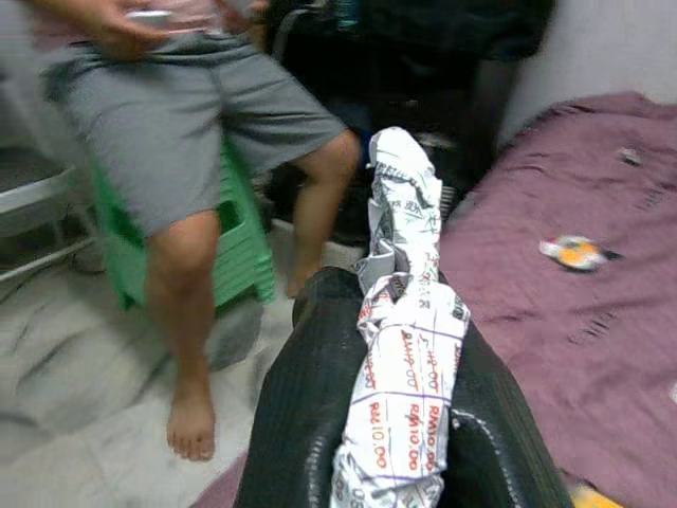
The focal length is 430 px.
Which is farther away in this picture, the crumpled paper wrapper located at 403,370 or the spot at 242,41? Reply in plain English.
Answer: Between the crumpled paper wrapper located at 403,370 and the spot at 242,41, the more distant from the lens is the spot at 242,41.
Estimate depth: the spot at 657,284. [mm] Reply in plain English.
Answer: The spot at 657,284 is at a depth of 627 millimeters.
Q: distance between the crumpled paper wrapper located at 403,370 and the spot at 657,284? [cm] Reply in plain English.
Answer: The straight-line distance between the crumpled paper wrapper located at 403,370 and the spot at 657,284 is 73.0 centimeters.
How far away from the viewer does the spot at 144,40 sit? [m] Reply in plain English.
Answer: From the lens, the spot at 144,40 is about 0.669 meters away.
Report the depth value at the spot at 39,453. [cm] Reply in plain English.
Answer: The range from the camera to the spot at 39,453 is 85.7 centimeters.
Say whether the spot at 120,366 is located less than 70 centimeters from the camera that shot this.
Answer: No
